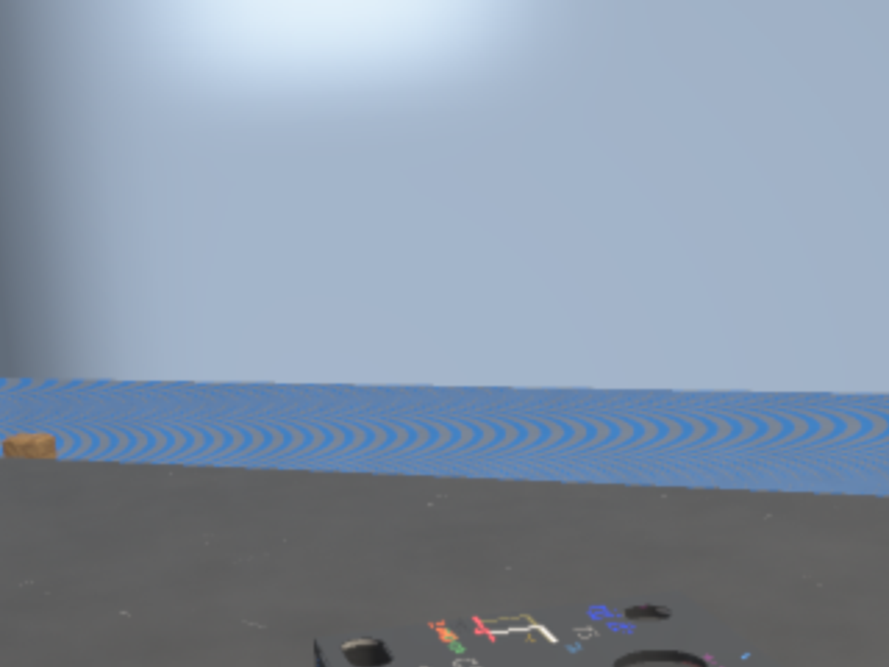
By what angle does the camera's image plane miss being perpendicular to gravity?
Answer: 81°
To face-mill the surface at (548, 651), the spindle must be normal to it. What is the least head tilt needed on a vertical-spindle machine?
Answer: 0°
